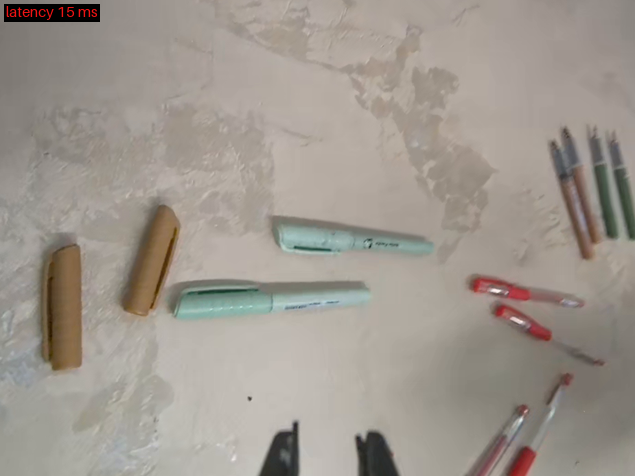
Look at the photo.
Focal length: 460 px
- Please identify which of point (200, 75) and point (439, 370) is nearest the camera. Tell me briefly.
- Point (200, 75) is nearer the lens.
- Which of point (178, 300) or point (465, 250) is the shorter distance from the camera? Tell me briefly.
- The closer one is point (178, 300).
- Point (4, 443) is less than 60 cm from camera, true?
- yes
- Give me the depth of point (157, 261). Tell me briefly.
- The depth is 26.4 cm.
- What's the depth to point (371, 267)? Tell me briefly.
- I'd say 34.8 cm.
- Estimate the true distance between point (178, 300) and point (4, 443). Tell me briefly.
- Around 9.7 cm, point to point.
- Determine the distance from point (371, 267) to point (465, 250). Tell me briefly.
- Straight line: 10.1 cm.
